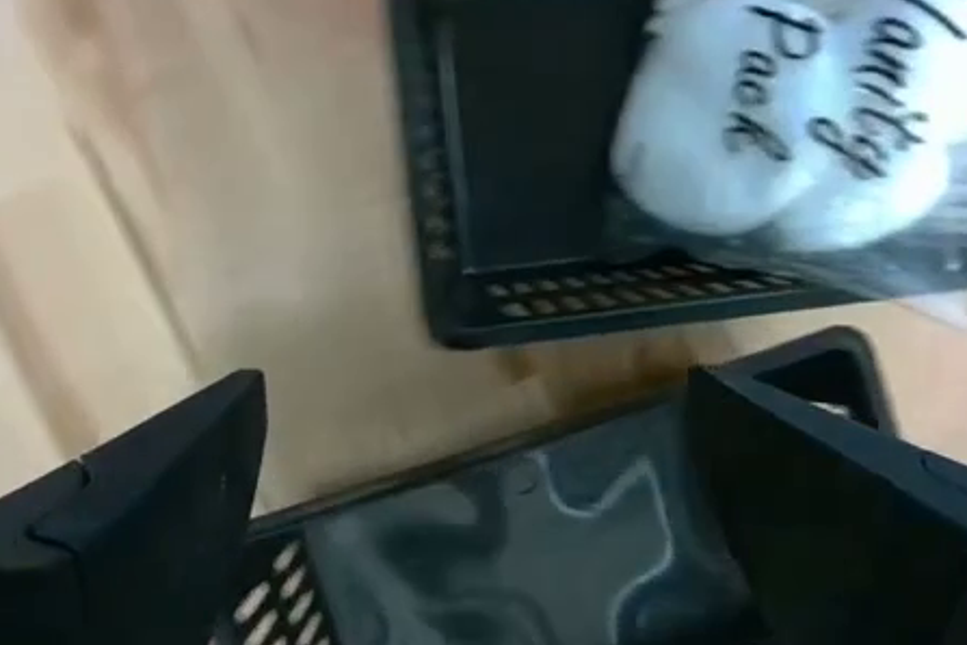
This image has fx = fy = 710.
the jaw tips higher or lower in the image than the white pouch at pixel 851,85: lower
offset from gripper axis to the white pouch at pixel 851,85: 8 cm to the right / 4 cm up
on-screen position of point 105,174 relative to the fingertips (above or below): above
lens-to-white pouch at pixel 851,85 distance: 15 cm
